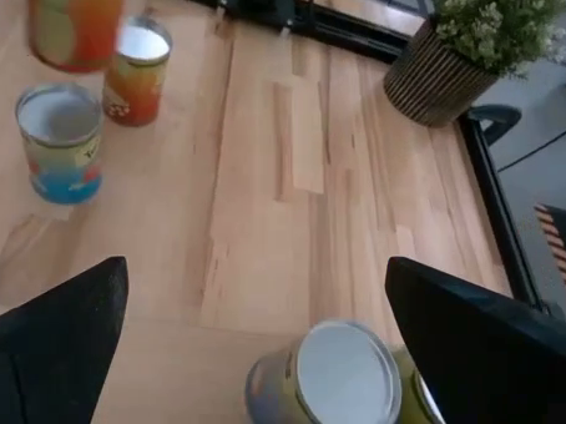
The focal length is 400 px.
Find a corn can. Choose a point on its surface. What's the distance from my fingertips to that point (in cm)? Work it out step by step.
Where the fingertips would meet: at (264, 271), depth ≈ 10.9 cm
Corn can: at (74, 0), depth ≈ 26.2 cm
Ahead = object depth - fingertip depth = 26.2 - 10.9 = 15.3 cm
Right of the fingertips ≈ -10.9 cm
Down from the fingertips ≈ -15.1 cm
Total distance = √(ahead² + right² + down²) = √(15.3² + (-10.9)² + (-15.1)²) = 24.1 cm
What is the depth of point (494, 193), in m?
0.571
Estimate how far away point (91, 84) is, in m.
0.491
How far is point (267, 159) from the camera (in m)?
0.509
